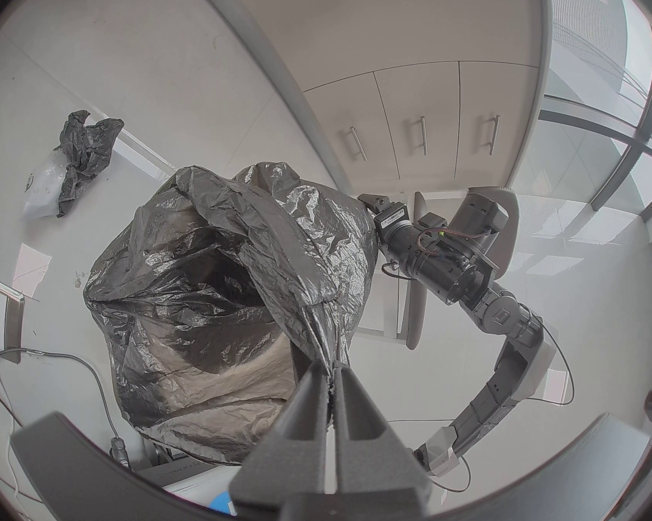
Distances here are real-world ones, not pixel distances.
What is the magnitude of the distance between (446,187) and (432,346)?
980 mm

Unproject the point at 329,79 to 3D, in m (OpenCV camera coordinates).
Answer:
(0.008, -0.512, 0.447)

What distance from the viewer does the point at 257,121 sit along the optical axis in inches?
19.96

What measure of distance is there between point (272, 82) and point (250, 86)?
0.392ft

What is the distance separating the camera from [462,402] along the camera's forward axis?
0.905m

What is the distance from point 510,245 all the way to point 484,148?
0.360m

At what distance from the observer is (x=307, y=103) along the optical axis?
540 millimetres

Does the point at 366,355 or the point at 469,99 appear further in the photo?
the point at 366,355

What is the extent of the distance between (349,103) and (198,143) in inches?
17.44

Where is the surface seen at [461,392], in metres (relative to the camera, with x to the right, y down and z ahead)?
(0.831, 0.810, 0.938)

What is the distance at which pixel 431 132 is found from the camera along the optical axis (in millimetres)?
526

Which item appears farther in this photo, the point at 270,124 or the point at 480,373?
the point at 480,373

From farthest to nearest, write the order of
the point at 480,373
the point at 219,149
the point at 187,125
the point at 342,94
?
1. the point at 480,373
2. the point at 342,94
3. the point at 219,149
4. the point at 187,125

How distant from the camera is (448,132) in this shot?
1.650 ft

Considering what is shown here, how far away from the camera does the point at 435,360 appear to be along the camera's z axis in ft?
3.623

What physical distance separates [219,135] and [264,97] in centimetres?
23.8

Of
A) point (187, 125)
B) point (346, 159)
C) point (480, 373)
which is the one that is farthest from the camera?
point (480, 373)

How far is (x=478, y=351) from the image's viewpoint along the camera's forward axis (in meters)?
1.011

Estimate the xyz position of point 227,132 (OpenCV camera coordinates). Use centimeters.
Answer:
(-25.2, -32.8, 43.0)

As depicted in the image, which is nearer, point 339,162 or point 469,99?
point 469,99

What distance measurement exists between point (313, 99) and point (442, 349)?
146.4cm

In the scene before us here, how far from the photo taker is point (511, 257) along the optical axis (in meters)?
0.597

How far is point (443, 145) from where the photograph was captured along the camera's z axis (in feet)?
1.820
